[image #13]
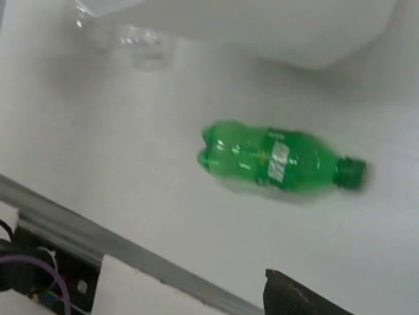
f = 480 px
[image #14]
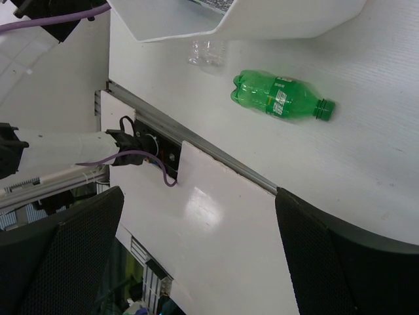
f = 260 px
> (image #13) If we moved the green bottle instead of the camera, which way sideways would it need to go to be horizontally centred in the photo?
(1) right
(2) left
(2) left
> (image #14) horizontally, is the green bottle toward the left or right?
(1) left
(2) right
(2) right
